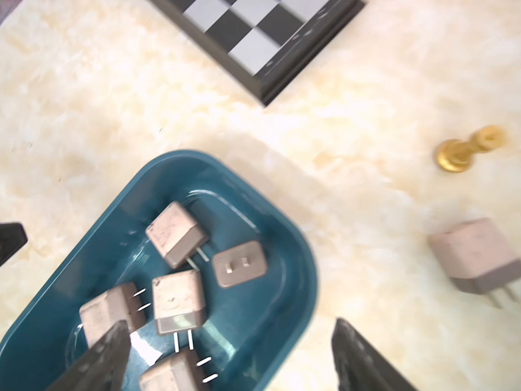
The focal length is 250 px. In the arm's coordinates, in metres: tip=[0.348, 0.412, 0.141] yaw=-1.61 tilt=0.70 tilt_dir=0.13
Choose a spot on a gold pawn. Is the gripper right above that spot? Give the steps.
Gold pawn: at (454, 153)
Spot straight below the gripper: (254, 297)
Gap right in the picture ≈ 0.179 m
Gap up in the picture ≈ 0.119 m
Picture right, in the arm's axes = (cos(yaw), sin(yaw)) = (cos(-1.61), sin(-1.61)) = (-0.039, -0.999)
Picture up, in the arm's axes = (-sin(yaw), cos(yaw)) = (0.999, -0.039)
Move = gap right × picture right + gap up × picture up = 0.179 × (-0.039, -0.999) + 0.119 × (0.999, -0.039) = (0.112, -0.183) m
Goal = tip + move = (0.348, 0.412) + (0.112, -0.183) = (0.460, 0.229) m
Length of the move = √(0.112² + (-0.183)²) = 0.215 m
Lined up (within 0.02 m)? 0.215 ≥ 0.02, so no
